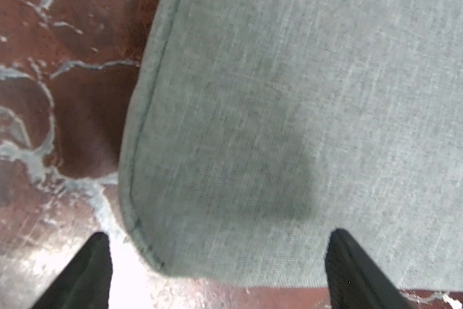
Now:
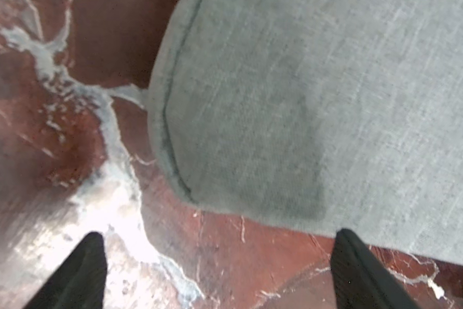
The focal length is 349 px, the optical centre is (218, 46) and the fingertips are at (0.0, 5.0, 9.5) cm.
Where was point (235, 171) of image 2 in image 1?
[204, 245]
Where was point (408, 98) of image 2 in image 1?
[375, 146]
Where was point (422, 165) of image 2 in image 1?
[400, 207]
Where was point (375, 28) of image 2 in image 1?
[330, 87]
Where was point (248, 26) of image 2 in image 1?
[200, 109]
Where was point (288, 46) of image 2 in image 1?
[243, 120]
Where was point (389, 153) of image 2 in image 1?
[363, 201]
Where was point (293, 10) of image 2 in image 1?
[243, 86]
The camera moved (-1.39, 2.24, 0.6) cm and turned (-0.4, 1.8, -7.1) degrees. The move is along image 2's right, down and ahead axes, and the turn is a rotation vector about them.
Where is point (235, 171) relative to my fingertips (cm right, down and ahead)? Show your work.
Match in image 1: (204, 245)
Lens distortion: small
Corrected for the turn = (204, 245) rotated by (0.4, -1.8, 7.1) degrees = (169, 238)
Shift in y = 238 - 171 = 67 px
Pixels from centre = 238 - 46 = 192 px
Depth = (focal length × move down - pixels from centre × move ahead) / shift = (349 × 2.24 - 192 × 0.6) / 67 = (781.76 - 115.2) / 67 = 666.56 / 67 = 9.9 cm
Right of the camera ≈ 0.5 cm
Down from the camera ≈ 3.3 cm
From the fingertips = (right, down, depth) - fingertips = (0.5, 3.3, 9.9) - (0.0, 5.0, 9.5) = (0.5, -1.7, 0.4) cm
Between the fingers? maybe
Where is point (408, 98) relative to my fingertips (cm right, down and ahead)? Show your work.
Match in image 1: (375, 146)
Lens distortion: small
Corrected for the turn = (375, 146) rotated by (0.4, -1.8, 7.1) degrees = (349, 160)
Shift in y = 160 - 98 = 62 px
Pixels from centre = 160 - 46 = 114 px
Depth = (focal length × move down - pixels from centre × move ahead) / shift = (349 × 2.24 - 114 × 0.6) / 62 = (781.76 - 68.4) / 62 = 713.36 / 62 = 11.5 cm
Right of the camera = (x - centre x) × depth / focal length = (408 - 218) × 11.5 / 349 = 6.3 cm
Down from the camera = (y - centre y) × depth / focal length = (98 - 46) × 11.5 / 349 = 1.7 cm
From the fingertips = (right, down, depth) - fingertips = (6.3, 1.7, 11.5) - (0.0, 5.0, 9.5) = (6.3, -3.3, 2.0) cm
Between the fingers? no
